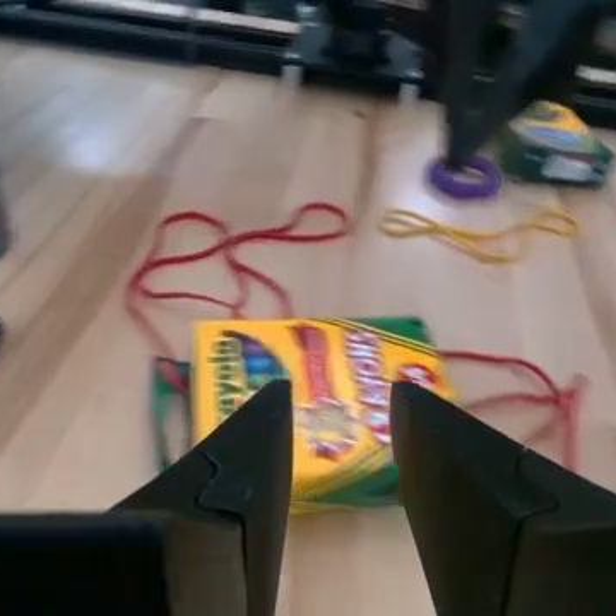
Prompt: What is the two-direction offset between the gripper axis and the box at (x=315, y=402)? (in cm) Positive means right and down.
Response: (-0.3, 4.2)

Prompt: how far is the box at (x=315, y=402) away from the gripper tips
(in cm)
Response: 8.9

